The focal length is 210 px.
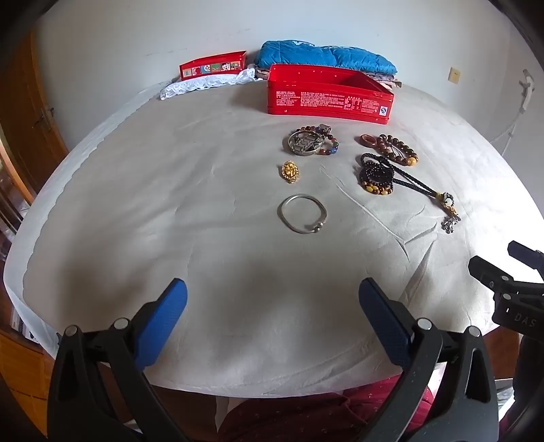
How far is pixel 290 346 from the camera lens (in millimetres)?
130

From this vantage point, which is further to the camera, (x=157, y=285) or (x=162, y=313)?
(x=157, y=285)

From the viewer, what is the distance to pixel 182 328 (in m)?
0.137

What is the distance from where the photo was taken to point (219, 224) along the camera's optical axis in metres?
0.198

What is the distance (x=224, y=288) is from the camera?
158 mm

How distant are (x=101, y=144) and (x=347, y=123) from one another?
566mm

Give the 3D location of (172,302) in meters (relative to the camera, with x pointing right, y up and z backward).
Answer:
(-0.048, -0.038, -0.087)

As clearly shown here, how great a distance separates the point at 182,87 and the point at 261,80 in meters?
0.253

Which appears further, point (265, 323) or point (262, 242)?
point (262, 242)

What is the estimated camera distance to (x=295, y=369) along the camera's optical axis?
0.119 meters

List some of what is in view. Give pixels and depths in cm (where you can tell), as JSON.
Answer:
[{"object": "red tin", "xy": [328, 99], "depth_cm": 32.0}, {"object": "silver bangle", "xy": [303, 213]}]

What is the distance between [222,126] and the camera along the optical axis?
1.077 feet

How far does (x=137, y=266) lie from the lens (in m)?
0.168

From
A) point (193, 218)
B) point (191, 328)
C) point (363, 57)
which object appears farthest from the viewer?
point (363, 57)

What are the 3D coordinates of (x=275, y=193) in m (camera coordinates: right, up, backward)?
(0.003, 0.032, -0.221)

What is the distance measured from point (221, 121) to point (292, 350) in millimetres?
368

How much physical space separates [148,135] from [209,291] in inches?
14.08

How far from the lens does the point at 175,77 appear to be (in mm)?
720
